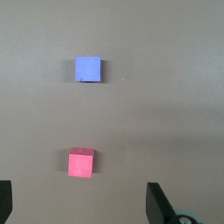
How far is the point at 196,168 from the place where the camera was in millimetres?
652

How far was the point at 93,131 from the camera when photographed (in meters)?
0.627

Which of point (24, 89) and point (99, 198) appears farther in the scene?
point (99, 198)

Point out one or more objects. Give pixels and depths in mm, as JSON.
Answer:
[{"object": "purple-blue cube", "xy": [88, 70], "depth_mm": 548}, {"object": "pinkish-red cube", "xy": [80, 161], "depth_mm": 577}]

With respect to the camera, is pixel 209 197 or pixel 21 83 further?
pixel 209 197

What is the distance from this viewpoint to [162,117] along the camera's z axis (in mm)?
630

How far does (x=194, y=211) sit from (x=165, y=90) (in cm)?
35.7

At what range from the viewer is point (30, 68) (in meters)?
0.597

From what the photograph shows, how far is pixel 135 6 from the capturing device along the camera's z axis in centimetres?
58.9

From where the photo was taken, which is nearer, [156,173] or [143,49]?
[143,49]

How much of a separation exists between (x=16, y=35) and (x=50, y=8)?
115 millimetres

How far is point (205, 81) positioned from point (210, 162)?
0.730 feet

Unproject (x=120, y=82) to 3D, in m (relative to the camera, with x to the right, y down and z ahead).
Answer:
(0.022, -0.079, 0.613)

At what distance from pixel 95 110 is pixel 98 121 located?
3.0 cm

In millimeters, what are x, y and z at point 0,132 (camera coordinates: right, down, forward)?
(-311, 59, 616)

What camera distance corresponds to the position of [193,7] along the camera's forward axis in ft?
1.955

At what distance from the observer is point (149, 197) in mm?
146

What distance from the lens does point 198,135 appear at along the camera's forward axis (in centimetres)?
64.0
